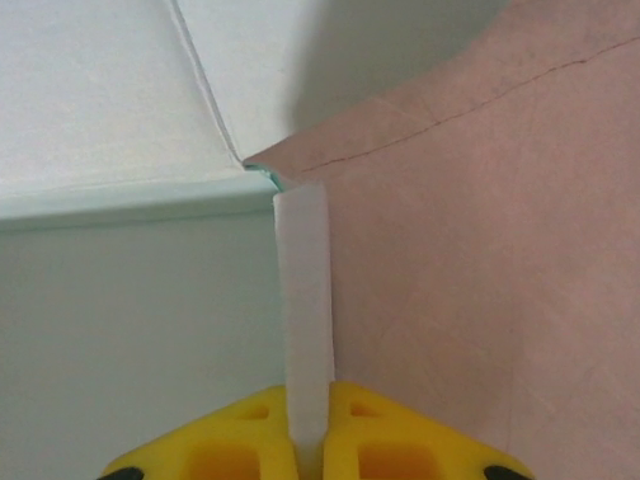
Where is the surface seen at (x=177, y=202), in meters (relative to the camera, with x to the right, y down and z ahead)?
(-0.033, -0.009, 0.114)

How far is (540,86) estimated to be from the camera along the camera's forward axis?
103 mm

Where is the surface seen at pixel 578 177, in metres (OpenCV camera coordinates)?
(0.053, -0.013, 0.103)

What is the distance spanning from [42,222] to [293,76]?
71mm

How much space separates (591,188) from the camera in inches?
4.06

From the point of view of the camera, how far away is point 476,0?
104 millimetres

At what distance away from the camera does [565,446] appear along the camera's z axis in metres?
0.108

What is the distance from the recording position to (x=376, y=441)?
0.238ft

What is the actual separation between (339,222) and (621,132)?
60 millimetres

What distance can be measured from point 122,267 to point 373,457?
76 mm

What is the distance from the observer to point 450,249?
0.109 meters

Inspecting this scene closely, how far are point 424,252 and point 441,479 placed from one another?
2.12 inches

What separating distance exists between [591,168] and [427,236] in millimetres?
36

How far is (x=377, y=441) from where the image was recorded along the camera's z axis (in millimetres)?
72

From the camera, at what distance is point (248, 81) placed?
0.369 ft

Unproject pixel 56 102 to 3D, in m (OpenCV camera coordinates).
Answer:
(-0.065, -0.034, 0.118)

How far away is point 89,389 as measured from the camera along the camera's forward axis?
122mm
